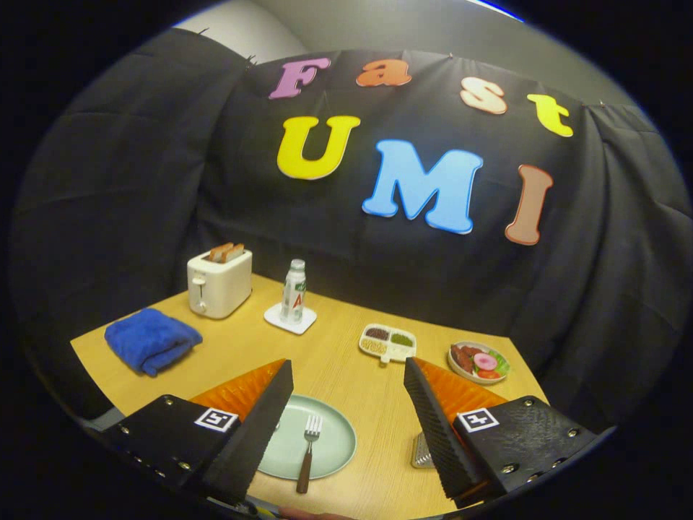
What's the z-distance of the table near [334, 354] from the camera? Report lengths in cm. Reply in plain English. Around 52.5 centimeters.
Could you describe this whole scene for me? A light wooden table holds kitchen items, including a toaster, a bottle on a white coaster, a folded blue cloth, a plate with a fork and some dishes of food. Behind it hangs a dark curtain with big colourful letters reading "Fast UMI". Two gripper fingers with orange ribbed parts reach in from the bottom of the view.
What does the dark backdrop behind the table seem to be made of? It seems to be made of black fabric, hanging like a curtain.
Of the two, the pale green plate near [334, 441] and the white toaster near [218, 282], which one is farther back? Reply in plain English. Farther: the white toaster
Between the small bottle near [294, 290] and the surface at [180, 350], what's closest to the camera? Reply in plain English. The surface at [180, 350] is in front.
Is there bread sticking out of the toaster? Yes, slices of bread.
